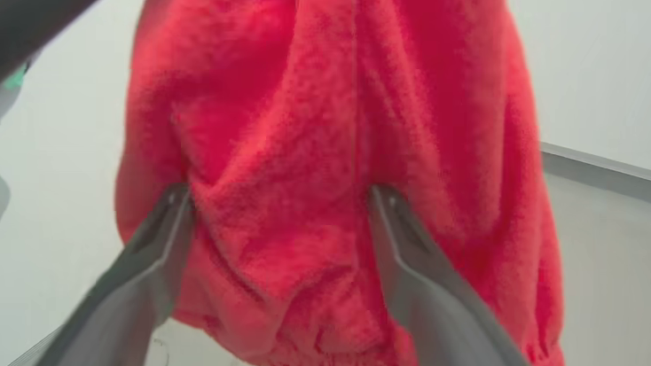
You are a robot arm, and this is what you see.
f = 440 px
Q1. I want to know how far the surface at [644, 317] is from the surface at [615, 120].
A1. Approximately 30.4 centimeters.

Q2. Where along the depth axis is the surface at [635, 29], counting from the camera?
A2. I'd say 66.9 centimeters.

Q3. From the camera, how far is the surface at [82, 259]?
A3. It's roughly 64.6 centimeters from the lens.

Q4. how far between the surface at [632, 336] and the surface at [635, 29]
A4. Roughly 43.2 centimeters.

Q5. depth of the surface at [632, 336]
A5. Looks like 65.1 centimeters.

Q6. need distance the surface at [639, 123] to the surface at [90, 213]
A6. About 86.5 centimeters apart.

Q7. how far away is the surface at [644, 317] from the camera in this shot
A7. Approximately 66.9 centimeters.

